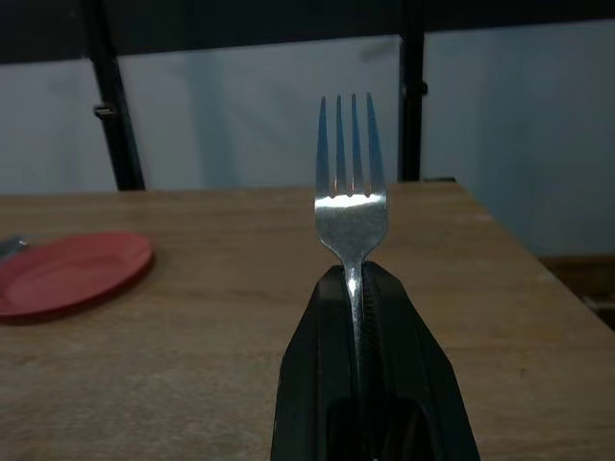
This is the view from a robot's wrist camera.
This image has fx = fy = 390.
Input: At what distance from the camera does the red plate seen at (67, 271) appear in centimetres? Round it. Don't use digits.
Output: forty-five centimetres
Input: Could you estimate how far the spot at (115, 269) is from the camera in centimetres? Round it. Don't use digits.
Output: forty-four centimetres
Input: Compare the depth of the spot at (79, 364) and the spot at (536, 433). Which is farther?
Output: the spot at (79, 364)
Input: How much distance separates the camera from the spot at (512, 60) in centimetres? Round it. Don't use digits.
Output: eighty-five centimetres
Input: The red plate seen at (67, 271) from the spot at (512, 60), distance in centimetres? Round it. Don't use digits.
Output: ninety-three centimetres
Input: How much farther from the viewer is the spot at (41, 378) than the spot at (385, 372) in centimetres? Round it. Don't use digits.
Output: twenty-two centimetres
